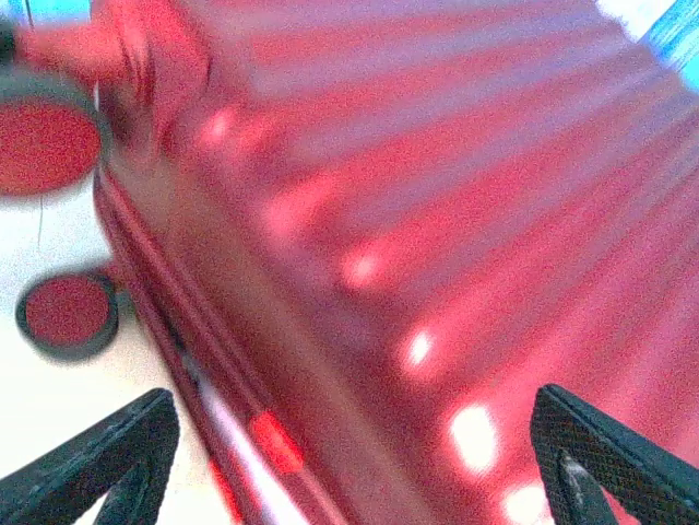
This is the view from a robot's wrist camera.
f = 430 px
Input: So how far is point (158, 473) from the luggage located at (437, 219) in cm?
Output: 14.4 centimeters
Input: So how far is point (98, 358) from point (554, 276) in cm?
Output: 30.4 centimeters
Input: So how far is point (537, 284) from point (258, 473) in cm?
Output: 17.2 centimeters
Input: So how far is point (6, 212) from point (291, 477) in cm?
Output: 30.6 centimeters
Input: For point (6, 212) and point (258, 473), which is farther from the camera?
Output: Point (6, 212)
